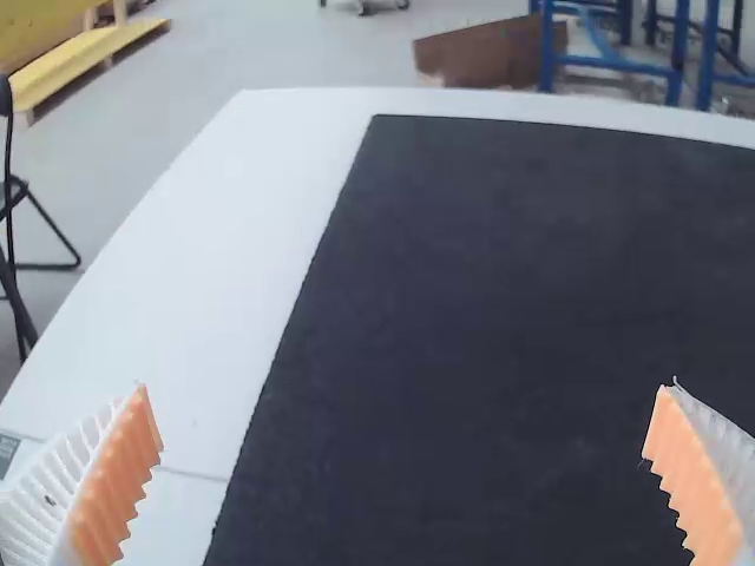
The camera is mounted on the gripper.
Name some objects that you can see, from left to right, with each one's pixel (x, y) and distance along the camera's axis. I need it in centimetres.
1. black mat: [488, 318], 54.4 cm
2. brown cardboard box: [501, 52], 290.6 cm
3. blue metal frame: [610, 58], 304.1 cm
4. blue metal frame: [710, 30], 264.2 cm

